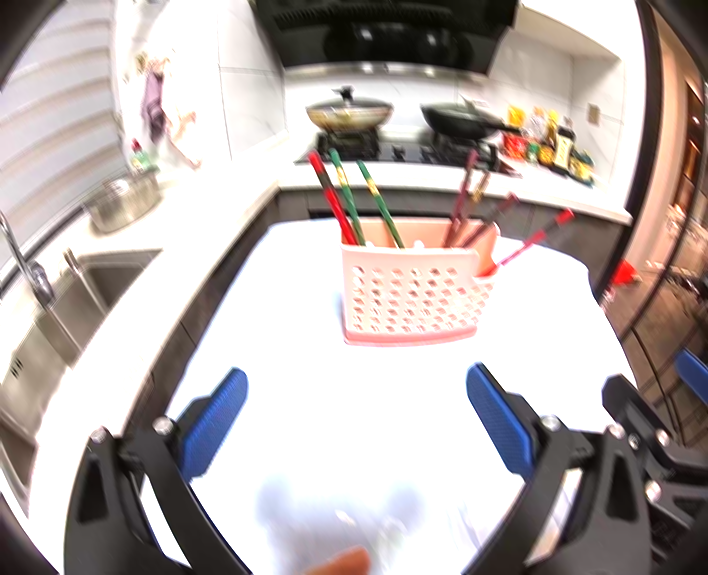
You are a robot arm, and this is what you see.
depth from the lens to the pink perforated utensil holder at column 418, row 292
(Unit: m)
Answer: 0.278 meters
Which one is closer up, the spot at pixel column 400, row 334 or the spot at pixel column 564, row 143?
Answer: the spot at pixel column 400, row 334
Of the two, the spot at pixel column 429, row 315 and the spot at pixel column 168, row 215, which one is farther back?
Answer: the spot at pixel column 168, row 215
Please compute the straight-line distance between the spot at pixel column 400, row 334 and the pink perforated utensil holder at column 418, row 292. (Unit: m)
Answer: 0.070 meters
